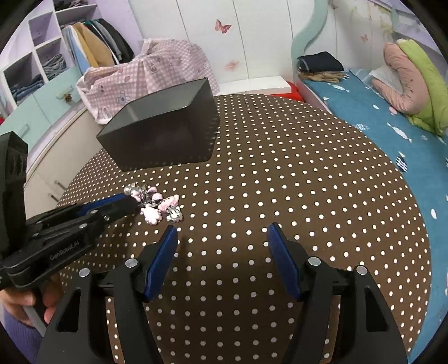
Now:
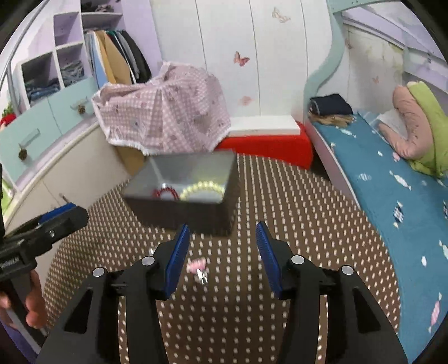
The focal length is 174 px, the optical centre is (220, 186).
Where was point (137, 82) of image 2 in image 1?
[120, 62]
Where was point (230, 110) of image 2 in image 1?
[217, 76]
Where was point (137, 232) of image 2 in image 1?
[117, 177]
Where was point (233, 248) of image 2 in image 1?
[212, 171]
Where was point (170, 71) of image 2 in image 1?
[152, 47]
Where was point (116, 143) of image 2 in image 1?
[105, 122]
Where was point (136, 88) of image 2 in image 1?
[119, 67]
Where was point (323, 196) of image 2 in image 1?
[311, 118]
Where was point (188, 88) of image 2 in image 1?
[170, 58]
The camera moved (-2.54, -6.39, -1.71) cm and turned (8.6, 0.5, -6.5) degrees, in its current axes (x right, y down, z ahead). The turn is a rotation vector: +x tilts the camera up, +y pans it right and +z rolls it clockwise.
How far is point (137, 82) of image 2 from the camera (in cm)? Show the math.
Match in image 1: (120, 62)
Lens distortion: too large to triangulate
Depth by eye ≈ 100.6 cm
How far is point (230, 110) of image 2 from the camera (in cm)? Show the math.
Match in image 1: (217, 76)
Lens distortion: too large to triangulate
Depth by eye ≈ 137.1 cm
